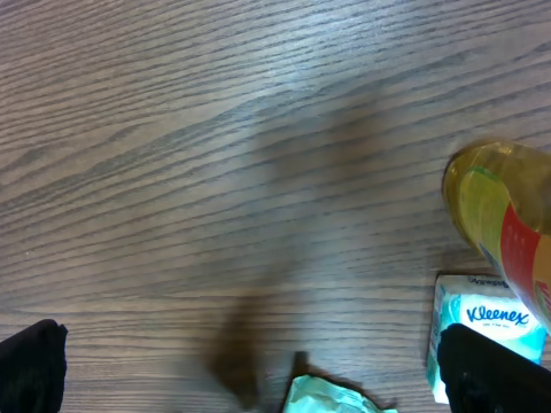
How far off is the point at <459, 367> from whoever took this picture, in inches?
The point at <459, 367> sits about 3.4 inches away.
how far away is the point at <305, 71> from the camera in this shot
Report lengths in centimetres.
20.6 centimetres, roughly.
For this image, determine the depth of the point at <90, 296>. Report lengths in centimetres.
I'd say 27.8 centimetres.
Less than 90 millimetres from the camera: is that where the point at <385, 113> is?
no
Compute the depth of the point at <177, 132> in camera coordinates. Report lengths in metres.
0.228 metres, roughly.
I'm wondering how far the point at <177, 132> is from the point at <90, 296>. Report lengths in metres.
Somewhere around 0.149 metres.
